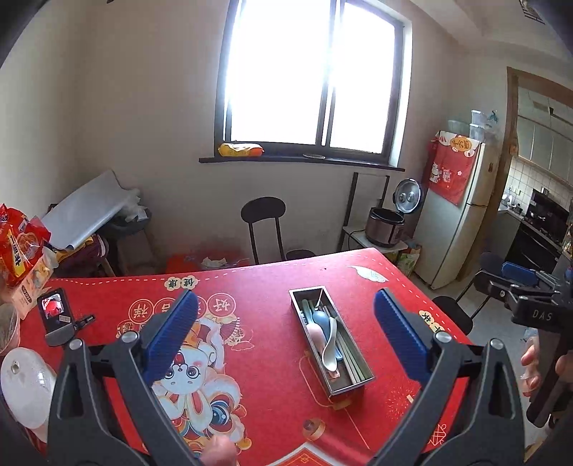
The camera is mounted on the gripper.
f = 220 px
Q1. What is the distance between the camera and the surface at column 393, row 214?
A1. 148.6 centimetres.

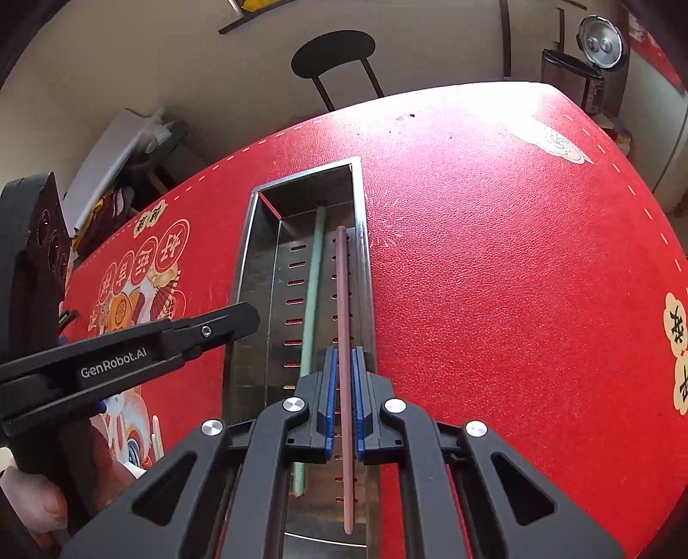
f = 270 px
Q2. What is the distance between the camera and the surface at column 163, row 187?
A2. 83.5 centimetres.

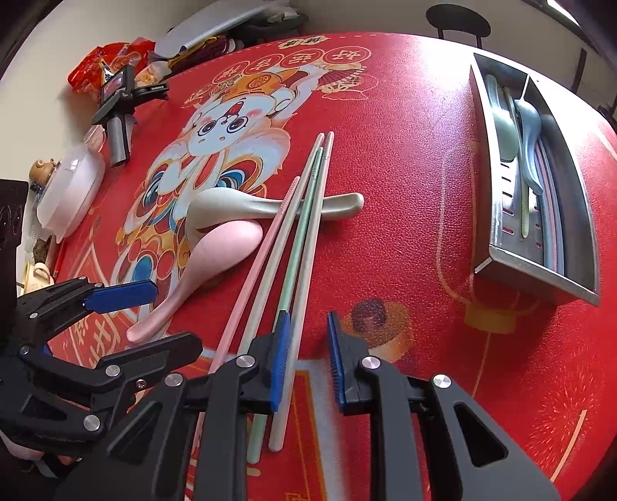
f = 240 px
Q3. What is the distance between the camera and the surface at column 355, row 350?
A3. 9.1 centimetres.

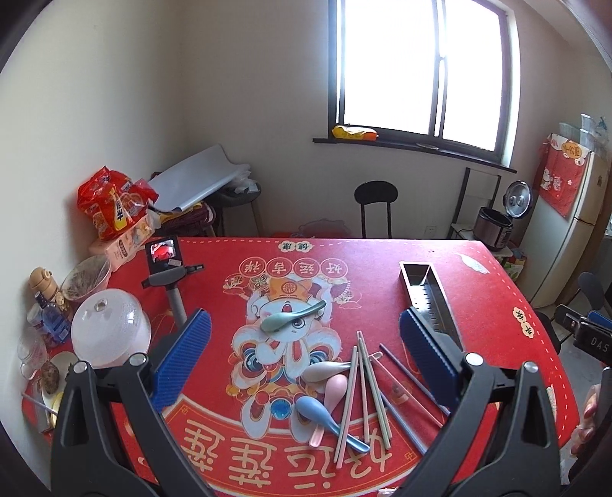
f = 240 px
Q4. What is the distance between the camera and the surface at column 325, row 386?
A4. 36.0 centimetres.

